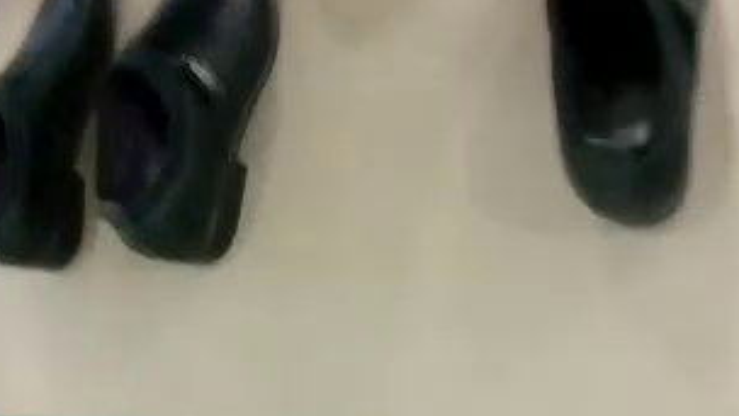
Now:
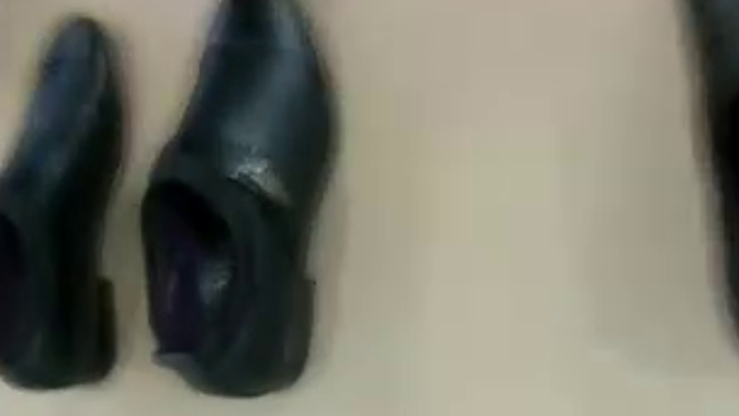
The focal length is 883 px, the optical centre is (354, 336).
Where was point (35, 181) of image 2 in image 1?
[23, 81]
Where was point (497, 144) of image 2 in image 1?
[402, 51]
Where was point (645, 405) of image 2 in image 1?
[515, 264]
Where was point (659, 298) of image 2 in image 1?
[530, 172]
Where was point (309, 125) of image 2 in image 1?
[248, 37]
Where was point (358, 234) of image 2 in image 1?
[285, 129]
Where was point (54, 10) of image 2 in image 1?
out of view
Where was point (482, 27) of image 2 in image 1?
out of view
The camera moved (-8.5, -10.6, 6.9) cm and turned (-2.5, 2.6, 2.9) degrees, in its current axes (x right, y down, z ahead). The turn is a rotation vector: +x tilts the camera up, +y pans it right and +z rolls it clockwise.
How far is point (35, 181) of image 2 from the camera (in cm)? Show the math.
In image 1: (23, 81)
Lens distortion: too large to triangulate
Estimated depth ~ 53.7 cm
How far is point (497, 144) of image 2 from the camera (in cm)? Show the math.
In image 1: (402, 51)
Lens distortion: too large to triangulate
Estimated depth ~ 49.3 cm
